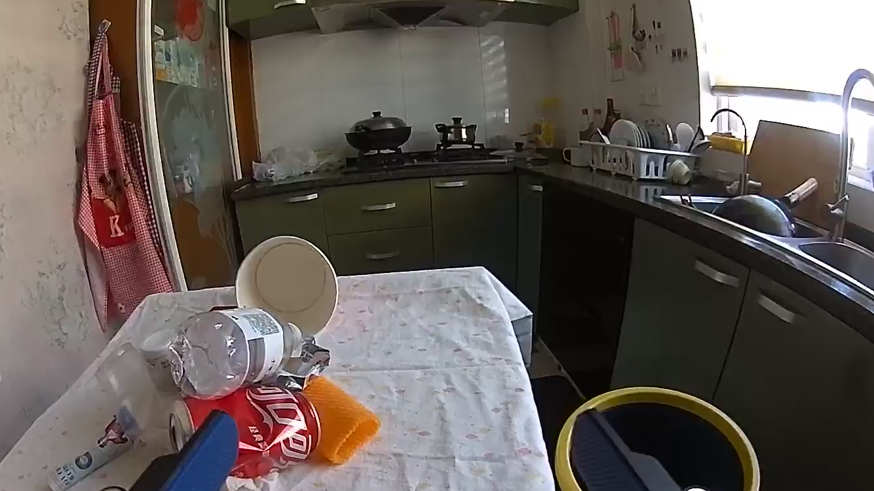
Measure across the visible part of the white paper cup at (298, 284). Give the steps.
Real span ≈ 13.2 cm
Edge pixels: (243, 260), (336, 302)
Span in the image = √((336 − 243)² + (302 − 260)²) = 102 px
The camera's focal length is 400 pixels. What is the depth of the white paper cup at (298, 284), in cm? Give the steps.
Distance from the camera = focal length × real span / span in the image = 400 × 13.2 / 102 = 51.8 cm
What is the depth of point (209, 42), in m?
1.359
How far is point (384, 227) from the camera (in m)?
1.766
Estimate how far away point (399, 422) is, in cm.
36.1
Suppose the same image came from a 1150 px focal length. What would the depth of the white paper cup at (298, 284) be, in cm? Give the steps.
Distance from the camera = focal length × real span / span in the image = 1150 × 13.2 / 102 = 148.8 cm
